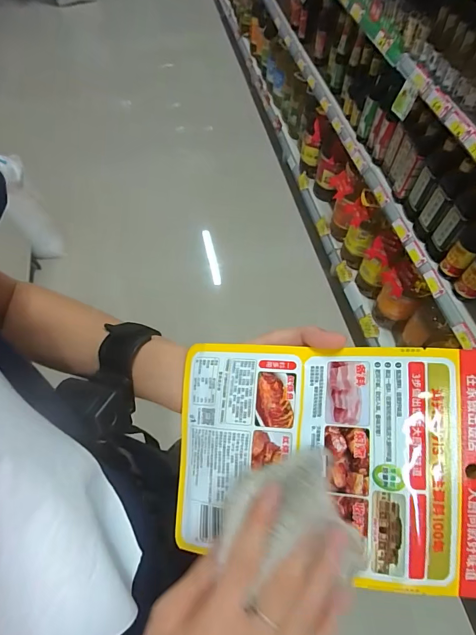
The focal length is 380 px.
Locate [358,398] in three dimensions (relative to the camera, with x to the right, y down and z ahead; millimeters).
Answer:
(80, 54, 243)

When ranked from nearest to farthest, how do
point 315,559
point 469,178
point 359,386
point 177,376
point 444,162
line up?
point 315,559
point 359,386
point 177,376
point 469,178
point 444,162

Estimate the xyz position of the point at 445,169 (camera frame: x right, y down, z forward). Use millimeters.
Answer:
(597, -422, 1091)

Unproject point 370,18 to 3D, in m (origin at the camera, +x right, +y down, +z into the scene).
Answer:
(0.443, -0.986, 1.301)

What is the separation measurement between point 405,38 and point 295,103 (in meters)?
1.163

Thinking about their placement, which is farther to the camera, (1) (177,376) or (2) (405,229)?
(2) (405,229)

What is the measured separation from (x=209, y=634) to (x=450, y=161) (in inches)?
49.88

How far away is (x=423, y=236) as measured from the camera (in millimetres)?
1215

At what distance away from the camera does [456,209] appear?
1066 millimetres

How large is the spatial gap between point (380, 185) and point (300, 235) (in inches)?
43.84

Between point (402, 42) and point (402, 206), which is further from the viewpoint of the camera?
point (402, 206)

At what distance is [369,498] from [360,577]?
0.047 metres

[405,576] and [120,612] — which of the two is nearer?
[405,576]

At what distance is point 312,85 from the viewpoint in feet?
6.141

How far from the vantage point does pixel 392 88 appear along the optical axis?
130.5 centimetres

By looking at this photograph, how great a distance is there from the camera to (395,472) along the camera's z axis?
0.734ft

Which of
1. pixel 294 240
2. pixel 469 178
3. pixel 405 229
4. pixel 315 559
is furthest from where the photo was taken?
pixel 294 240

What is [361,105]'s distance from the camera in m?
1.486

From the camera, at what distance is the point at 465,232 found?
41.23 inches

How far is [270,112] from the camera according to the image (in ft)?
8.537

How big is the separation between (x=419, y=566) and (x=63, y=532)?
0.703 ft

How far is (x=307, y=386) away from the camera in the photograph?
0.845 ft

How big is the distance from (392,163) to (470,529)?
1.389 metres
